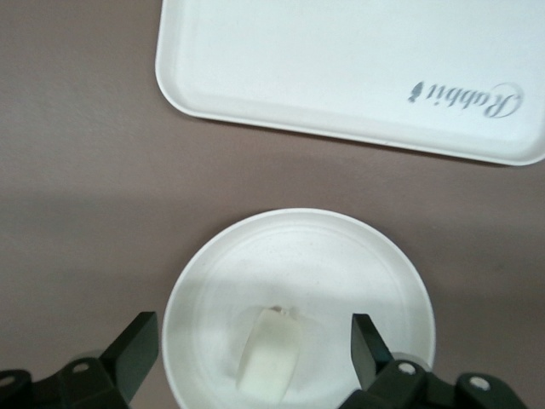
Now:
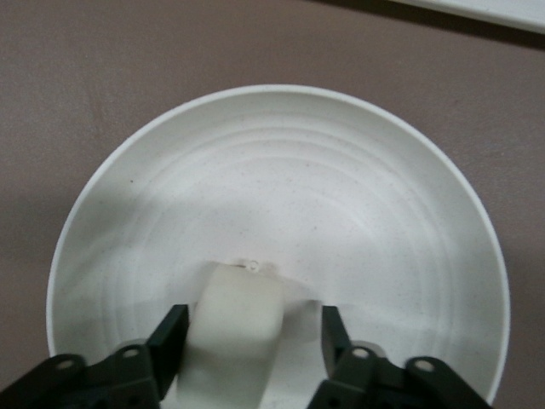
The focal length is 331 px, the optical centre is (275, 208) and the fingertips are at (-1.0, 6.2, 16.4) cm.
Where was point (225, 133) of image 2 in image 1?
[259, 230]
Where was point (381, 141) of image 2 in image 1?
[356, 231]
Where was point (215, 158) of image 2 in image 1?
[253, 243]
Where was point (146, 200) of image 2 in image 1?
[212, 273]
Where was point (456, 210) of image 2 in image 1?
[402, 270]
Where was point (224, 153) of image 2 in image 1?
[258, 241]
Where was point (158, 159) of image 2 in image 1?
[219, 249]
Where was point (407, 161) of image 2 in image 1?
[372, 242]
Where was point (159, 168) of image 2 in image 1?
[220, 253]
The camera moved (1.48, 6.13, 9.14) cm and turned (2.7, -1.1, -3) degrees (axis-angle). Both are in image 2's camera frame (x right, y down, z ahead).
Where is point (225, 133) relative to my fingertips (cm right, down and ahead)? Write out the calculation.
Same point in image 1: (259, 230)
Lens distortion: small
Without the rotation = (259, 230) rotated by (-2.7, 1.1, 3) degrees = (264, 245)
Shift in y = 245 - 133 = 112 px
Pixels from centre = 245 - 208 = 37 px
Depth = (focal length * move down - pixels from centre * move ahead) / shift = (331 * 6.13 - 37 * 9.14) / 112 = (2029.03 - 338.18) / 112 = 1690.85 / 112 = 15.1 cm
Right of the camera = (x - centre x) * depth / focal length = (225 - 275) * 15.1 / 331 = -2.3 cm
Down from the camera = (y - centre y) * depth / focal length = (133 - 208) * 15.1 / 331 = -3.4 cm
Offset = (right, down, depth) - fingertips = (-2.3, -3.4, 15.1) - (-1.0, 6.2, 16.4) = (-1.3, -9.6, -1.3) cm
Is that point where the fingertips would close? no
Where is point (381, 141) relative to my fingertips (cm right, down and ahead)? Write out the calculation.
Same point in image 1: (356, 231)
Lens distortion: small
Without the rotation = (356, 231) rotated by (-2.7, 1.1, 3) degrees = (361, 251)
Shift in y = 251 - 141 = 110 px
Pixels from centre = 251 - 208 = 43 px
Depth = (focal length * move down - pixels from centre * move ahead) / shift = (331 * 6.13 - 43 * 9.14) / 110 = (2029.03 - 393.02) / 110 = 1636.01 / 110 = 14.9 cm
Right of the camera = (x - centre x) * depth / focal length = (381 - 275) * 14.9 / 331 = 4.8 cm
Down from the camera = (y - centre y) * depth / focal length = (141 - 208) * 14.9 / 331 = -3.0 cm
Offset = (right, down, depth) - fingertips = (4.8, -3.0, 14.9) - (-1.0, 6.2, 16.4) = (5.8, -9.2, -1.5) cm
Is that point where the fingertips would close? no
